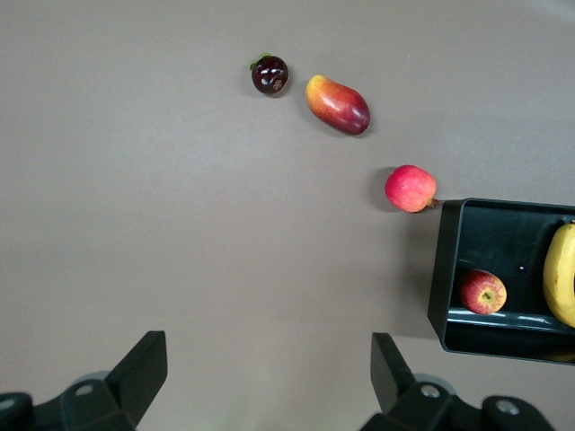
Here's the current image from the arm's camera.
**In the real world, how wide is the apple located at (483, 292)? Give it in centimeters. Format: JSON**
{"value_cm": 7.0}

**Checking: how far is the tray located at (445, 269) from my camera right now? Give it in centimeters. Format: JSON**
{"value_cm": 56.0}

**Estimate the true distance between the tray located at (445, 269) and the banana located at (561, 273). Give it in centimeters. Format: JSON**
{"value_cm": 20.1}

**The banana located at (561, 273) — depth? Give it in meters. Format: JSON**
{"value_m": 0.573}

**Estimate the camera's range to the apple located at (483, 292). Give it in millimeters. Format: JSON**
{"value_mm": 561}

